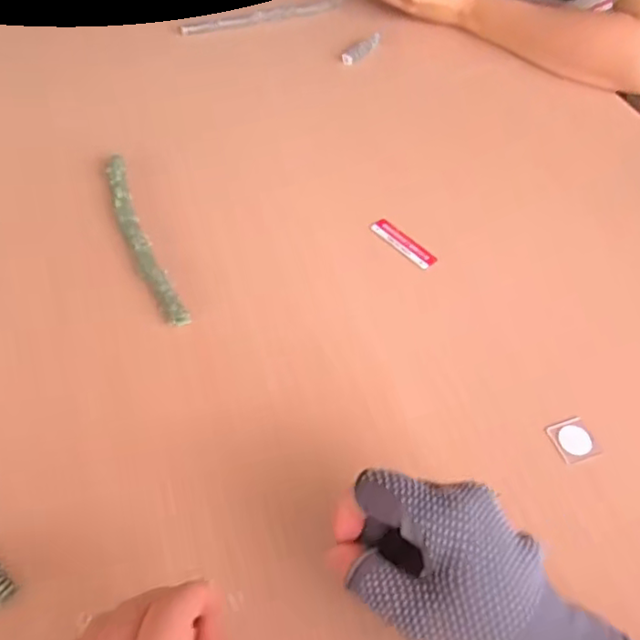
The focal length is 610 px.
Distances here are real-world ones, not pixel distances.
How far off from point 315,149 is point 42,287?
11.79 inches

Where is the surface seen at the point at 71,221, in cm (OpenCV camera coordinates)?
(-22.4, -8.9, 54.6)

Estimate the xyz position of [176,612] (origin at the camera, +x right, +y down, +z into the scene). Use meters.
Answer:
(-0.064, 0.130, 0.269)

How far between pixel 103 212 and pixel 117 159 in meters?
0.064

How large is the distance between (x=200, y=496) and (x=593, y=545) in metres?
0.255

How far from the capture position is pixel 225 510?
1.289 feet

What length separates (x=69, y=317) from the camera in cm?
48.4

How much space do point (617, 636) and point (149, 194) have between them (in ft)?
1.616

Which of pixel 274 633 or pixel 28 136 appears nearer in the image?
pixel 274 633

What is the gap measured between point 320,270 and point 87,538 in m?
0.275

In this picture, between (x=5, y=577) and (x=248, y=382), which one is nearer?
(x=5, y=577)

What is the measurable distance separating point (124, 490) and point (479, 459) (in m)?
0.242

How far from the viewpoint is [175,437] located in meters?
0.427

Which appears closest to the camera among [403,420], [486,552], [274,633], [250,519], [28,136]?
[486,552]

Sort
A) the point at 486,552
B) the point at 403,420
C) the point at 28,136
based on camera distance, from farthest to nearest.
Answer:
1. the point at 28,136
2. the point at 403,420
3. the point at 486,552

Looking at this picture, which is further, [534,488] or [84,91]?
[84,91]

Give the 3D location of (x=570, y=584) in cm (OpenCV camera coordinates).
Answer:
(15.2, 16.1, 36.7)

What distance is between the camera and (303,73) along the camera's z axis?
0.722 meters

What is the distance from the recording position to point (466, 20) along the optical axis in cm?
76.4

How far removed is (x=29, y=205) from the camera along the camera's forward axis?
558 millimetres

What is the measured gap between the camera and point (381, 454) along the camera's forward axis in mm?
416

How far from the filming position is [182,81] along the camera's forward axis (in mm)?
705

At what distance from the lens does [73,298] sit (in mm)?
496
